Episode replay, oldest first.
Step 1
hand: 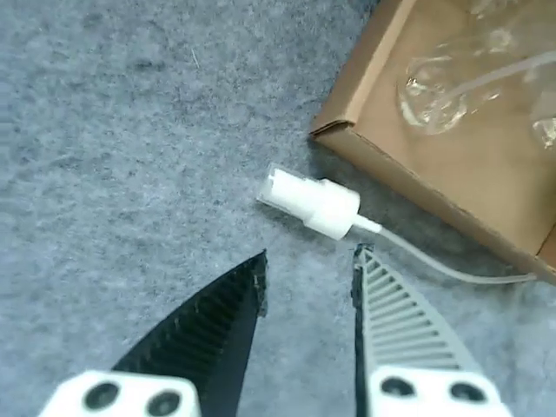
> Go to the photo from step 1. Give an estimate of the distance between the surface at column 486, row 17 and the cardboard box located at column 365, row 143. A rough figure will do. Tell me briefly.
They're about 11 centimeters apart.
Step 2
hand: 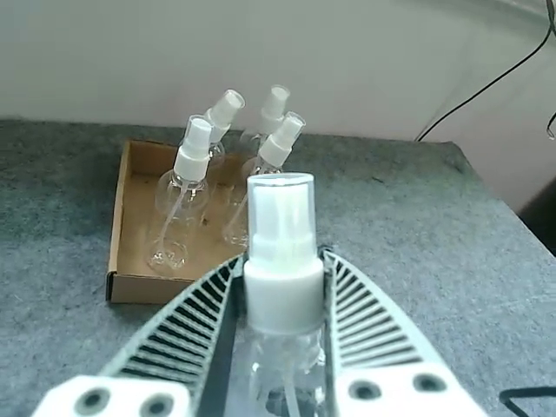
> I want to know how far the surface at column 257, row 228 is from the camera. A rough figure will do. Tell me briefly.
Depth: 12 centimeters.
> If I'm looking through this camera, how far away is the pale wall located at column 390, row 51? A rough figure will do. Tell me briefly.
That's 52 centimeters.
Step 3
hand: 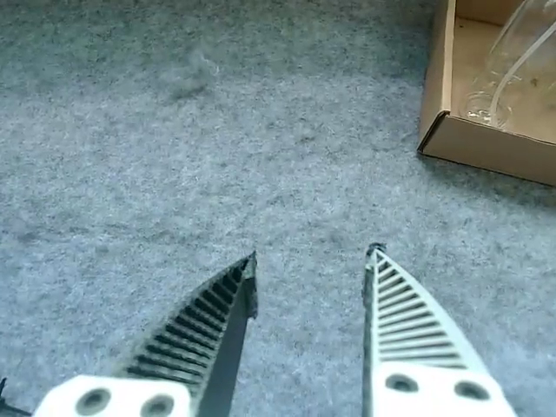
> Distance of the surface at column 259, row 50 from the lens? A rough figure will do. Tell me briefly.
Maybe 31 centimeters.
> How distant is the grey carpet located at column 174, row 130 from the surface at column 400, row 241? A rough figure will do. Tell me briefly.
My estimate is 17 centimeters.
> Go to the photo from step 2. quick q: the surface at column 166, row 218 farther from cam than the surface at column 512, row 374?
no
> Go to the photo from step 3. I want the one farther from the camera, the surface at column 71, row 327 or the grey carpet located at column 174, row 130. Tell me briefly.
The grey carpet located at column 174, row 130 is the more distant one.
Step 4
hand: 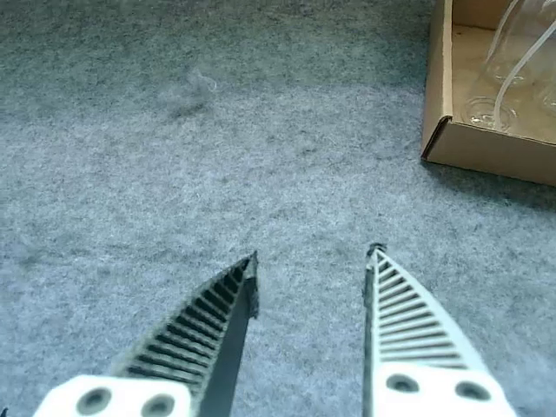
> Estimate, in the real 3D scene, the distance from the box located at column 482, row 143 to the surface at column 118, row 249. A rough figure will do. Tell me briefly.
I get 22 centimeters.
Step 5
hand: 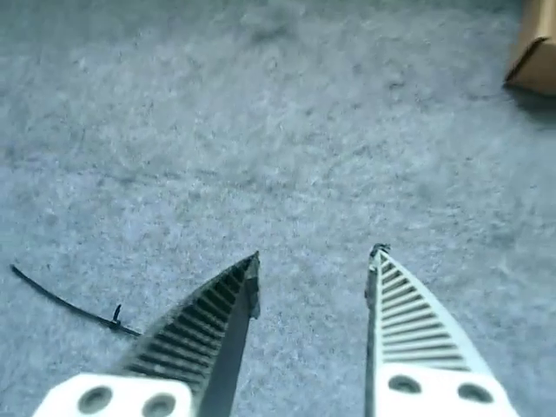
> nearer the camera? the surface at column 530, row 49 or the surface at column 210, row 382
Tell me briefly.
The surface at column 210, row 382, by the look of it.
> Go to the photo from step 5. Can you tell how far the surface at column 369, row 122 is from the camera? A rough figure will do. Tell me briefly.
About 25 centimeters.
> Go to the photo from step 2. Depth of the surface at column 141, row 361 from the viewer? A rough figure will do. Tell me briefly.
Estimated at 9 centimeters.
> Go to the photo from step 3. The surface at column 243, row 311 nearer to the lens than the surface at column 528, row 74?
yes
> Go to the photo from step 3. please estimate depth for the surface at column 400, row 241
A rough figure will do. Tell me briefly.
The camera is 24 centimeters from the surface at column 400, row 241.
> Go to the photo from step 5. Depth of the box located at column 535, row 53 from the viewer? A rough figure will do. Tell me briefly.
That's 22 centimeters.
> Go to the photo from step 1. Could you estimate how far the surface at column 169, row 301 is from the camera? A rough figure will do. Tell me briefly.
Somewhere near 17 centimeters.
